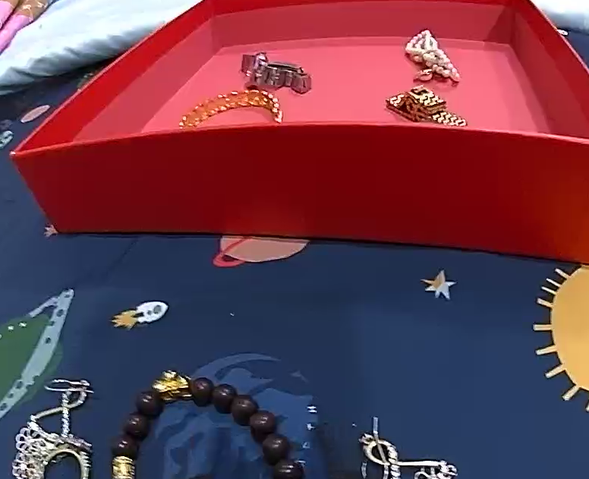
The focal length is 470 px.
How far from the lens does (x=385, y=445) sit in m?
0.116

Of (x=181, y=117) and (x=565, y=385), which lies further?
(x=181, y=117)

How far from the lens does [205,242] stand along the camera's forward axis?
0.186 m

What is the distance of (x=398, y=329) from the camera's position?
14.4 cm

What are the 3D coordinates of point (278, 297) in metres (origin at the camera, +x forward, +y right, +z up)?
(0.161, -0.006, -0.020)

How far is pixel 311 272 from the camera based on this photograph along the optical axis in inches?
6.56

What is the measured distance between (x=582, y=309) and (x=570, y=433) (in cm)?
4.6

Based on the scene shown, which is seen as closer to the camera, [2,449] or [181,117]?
[2,449]

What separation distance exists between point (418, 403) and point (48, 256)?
0.577 ft

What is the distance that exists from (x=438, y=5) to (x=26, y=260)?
0.317 meters

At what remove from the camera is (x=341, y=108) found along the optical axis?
0.257 metres

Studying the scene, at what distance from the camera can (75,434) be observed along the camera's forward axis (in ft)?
0.433

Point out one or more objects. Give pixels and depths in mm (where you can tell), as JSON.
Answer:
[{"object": "beaded bracelet", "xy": [224, 395]}, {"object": "bed sheet", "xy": [420, 348], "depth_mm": 137}, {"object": "red box", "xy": [329, 181], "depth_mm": 156}]

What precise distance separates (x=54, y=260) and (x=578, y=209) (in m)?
0.216

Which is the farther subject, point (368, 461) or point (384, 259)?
point (384, 259)

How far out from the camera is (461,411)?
0.396ft

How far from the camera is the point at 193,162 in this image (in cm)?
16.3

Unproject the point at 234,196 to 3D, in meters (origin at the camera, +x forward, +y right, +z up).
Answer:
(0.171, -0.022, 0.016)
